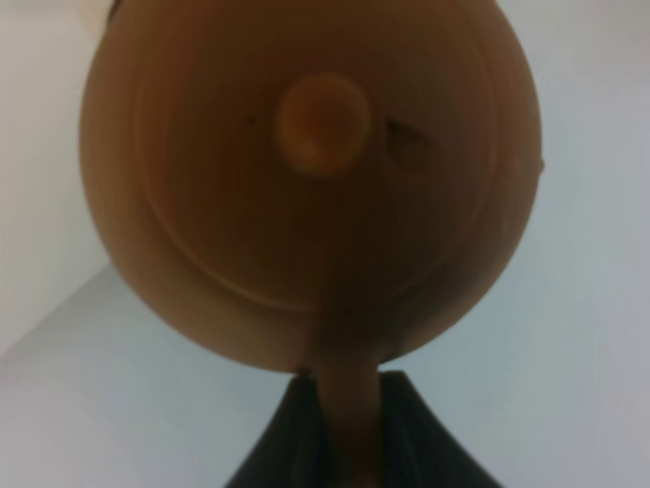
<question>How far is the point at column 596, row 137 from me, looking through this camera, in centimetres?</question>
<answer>30.8 centimetres</answer>
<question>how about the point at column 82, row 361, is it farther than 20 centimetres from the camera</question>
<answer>yes</answer>
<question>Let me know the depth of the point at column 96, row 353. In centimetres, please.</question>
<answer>38.7 centimetres</answer>
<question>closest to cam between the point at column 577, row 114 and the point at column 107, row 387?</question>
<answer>the point at column 577, row 114</answer>
